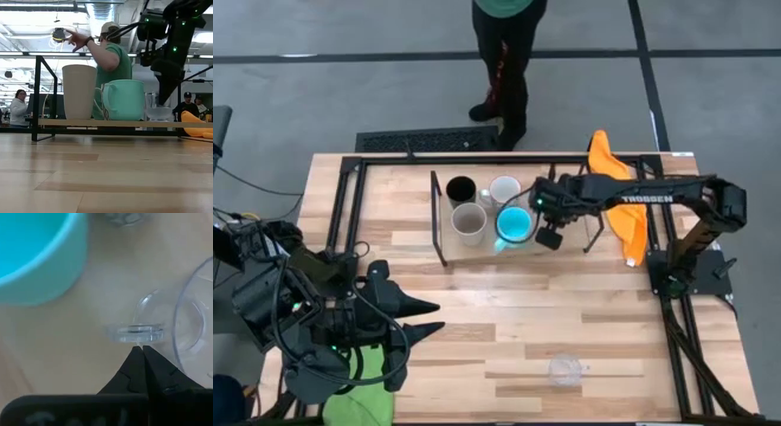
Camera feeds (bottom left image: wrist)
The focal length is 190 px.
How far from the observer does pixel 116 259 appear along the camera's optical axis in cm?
20.0

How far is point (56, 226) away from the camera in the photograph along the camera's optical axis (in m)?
0.190

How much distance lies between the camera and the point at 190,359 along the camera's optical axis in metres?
0.210

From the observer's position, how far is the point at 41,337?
19.4 centimetres

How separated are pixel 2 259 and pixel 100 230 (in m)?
0.100

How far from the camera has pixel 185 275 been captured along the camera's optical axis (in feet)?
0.679

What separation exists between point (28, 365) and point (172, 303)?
163 millimetres

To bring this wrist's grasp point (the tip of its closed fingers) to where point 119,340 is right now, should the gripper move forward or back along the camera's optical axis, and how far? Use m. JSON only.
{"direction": "forward", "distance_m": 0.092}

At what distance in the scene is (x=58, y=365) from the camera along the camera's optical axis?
0.196 meters

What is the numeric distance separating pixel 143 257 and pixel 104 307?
0.067 m

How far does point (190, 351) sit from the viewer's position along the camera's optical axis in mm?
210

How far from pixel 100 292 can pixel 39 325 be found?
69 mm

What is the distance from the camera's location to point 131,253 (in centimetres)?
20.1

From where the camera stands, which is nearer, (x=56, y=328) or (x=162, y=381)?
(x=162, y=381)

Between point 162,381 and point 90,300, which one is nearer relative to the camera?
point 162,381

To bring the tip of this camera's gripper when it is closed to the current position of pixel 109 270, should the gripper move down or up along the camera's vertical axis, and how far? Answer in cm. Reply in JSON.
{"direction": "up", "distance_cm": 6.9}

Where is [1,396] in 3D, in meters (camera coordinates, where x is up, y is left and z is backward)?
(-0.074, 0.101, -0.191)

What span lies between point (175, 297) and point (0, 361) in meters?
0.190

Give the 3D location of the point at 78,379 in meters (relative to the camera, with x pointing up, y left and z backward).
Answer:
(-0.061, 0.028, -0.198)

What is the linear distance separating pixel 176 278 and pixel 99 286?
8.5 cm

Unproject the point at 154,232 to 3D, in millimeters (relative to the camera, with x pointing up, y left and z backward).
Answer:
(93, -52, -203)

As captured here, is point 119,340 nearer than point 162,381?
No

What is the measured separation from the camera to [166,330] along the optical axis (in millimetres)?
206

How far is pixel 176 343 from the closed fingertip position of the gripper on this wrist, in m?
0.116

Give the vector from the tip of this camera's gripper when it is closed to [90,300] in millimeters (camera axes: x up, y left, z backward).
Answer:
(38, 34, -90)
